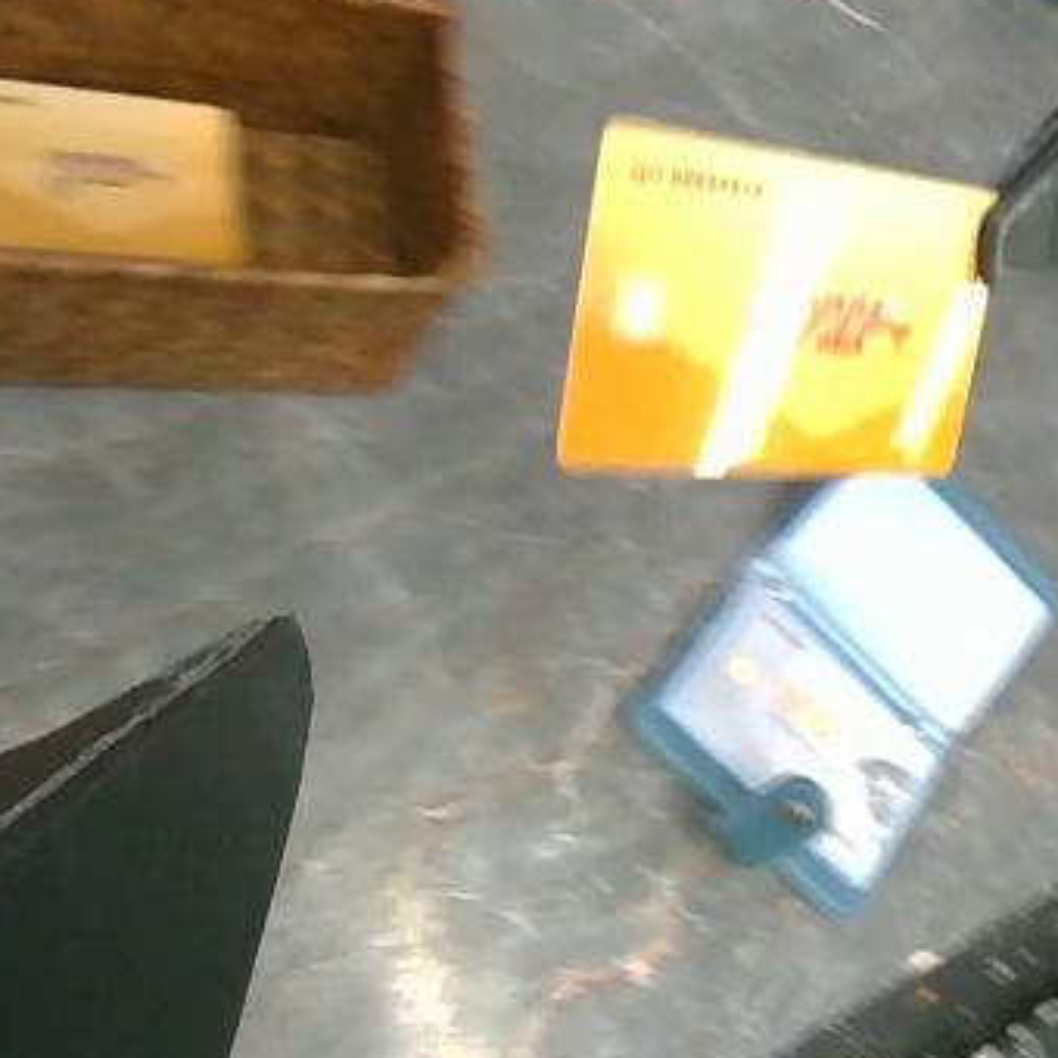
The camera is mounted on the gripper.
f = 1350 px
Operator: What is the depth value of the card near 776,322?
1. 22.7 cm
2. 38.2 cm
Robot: 1
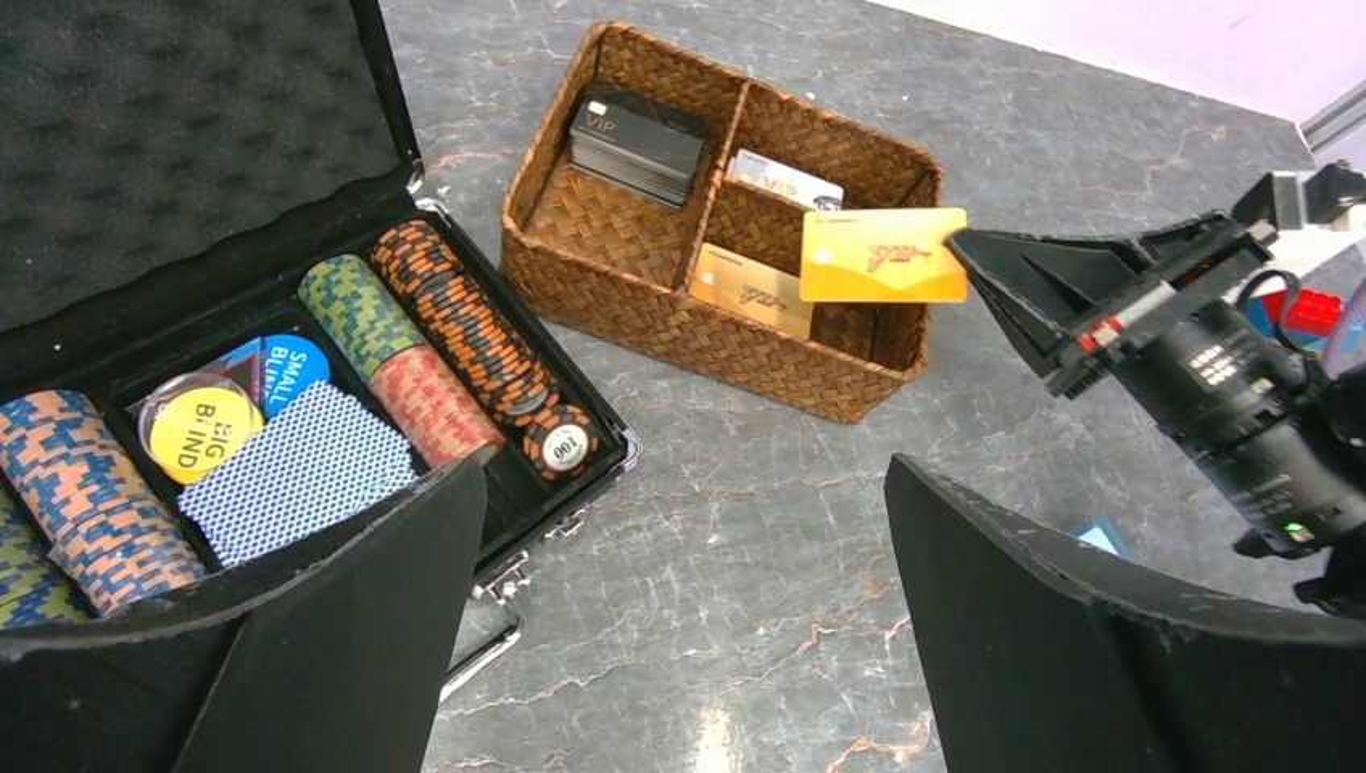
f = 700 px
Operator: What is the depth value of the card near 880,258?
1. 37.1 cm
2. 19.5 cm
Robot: 1
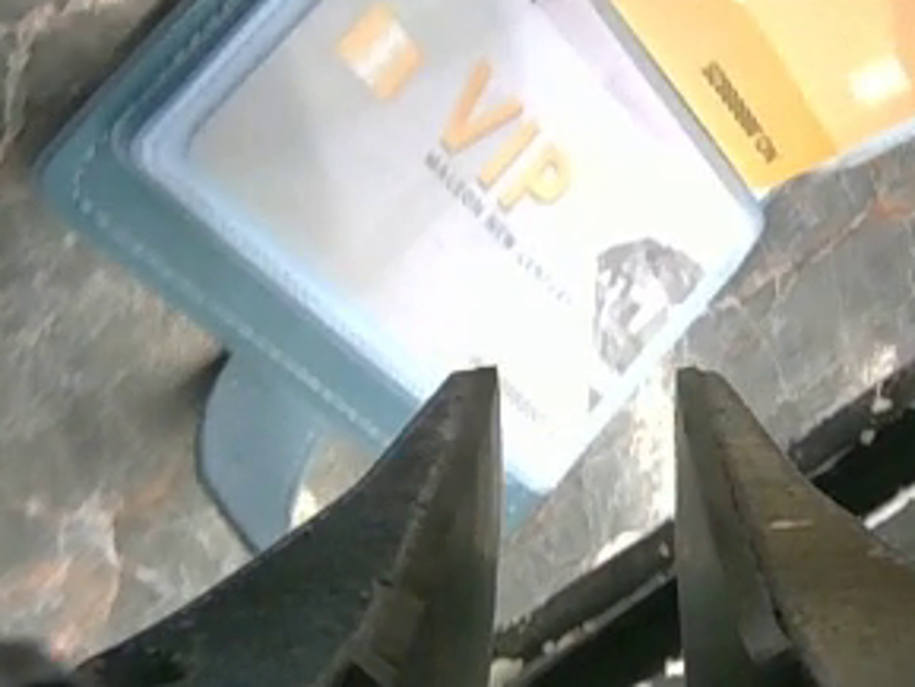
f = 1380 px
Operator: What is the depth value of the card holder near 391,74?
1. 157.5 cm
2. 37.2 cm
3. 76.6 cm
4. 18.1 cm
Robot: 4
